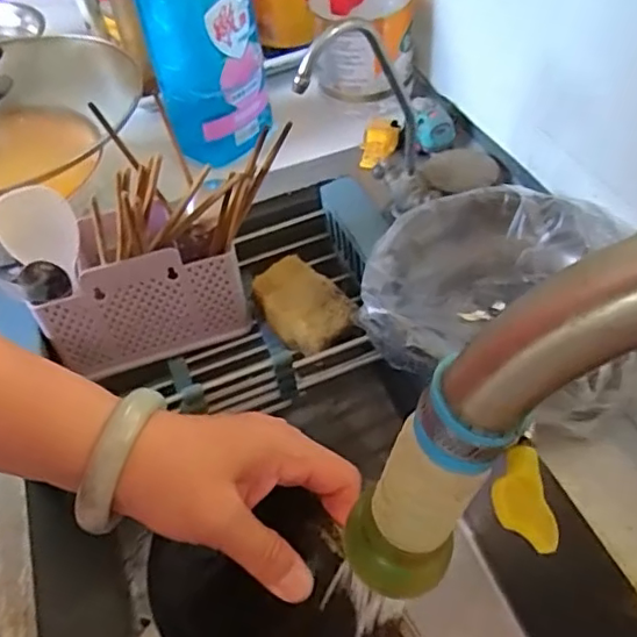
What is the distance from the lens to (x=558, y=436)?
46.8cm

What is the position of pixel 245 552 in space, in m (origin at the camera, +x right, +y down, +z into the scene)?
(-0.034, 0.109, 0.310)

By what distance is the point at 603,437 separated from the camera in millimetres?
460

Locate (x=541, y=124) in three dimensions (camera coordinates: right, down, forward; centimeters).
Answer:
(22.4, -19.5, 65.3)

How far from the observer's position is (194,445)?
312 mm

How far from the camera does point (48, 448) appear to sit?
31.3 centimetres

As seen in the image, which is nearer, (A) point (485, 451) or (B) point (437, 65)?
(A) point (485, 451)

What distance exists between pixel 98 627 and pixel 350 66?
60.6cm

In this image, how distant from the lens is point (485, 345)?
169 mm

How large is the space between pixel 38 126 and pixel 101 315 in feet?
0.863

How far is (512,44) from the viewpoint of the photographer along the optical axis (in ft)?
2.110

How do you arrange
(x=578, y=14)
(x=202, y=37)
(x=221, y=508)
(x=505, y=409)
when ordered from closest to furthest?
1. (x=505, y=409)
2. (x=221, y=508)
3. (x=578, y=14)
4. (x=202, y=37)

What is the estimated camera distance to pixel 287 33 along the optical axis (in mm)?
846

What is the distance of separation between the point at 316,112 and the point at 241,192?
33.4 centimetres

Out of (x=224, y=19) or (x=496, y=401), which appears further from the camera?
(x=224, y=19)

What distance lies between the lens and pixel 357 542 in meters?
0.249

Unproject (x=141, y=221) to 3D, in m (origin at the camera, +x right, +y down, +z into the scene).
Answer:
(-0.135, -0.074, 0.497)

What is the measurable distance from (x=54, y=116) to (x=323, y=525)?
1.812ft

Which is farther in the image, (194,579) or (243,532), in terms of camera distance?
(194,579)

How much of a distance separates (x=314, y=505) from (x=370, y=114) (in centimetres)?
53.1

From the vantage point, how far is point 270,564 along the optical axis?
31.5cm

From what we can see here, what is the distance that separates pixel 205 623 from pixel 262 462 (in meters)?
0.103

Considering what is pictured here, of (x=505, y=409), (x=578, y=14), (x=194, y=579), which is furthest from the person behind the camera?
(x=578, y=14)
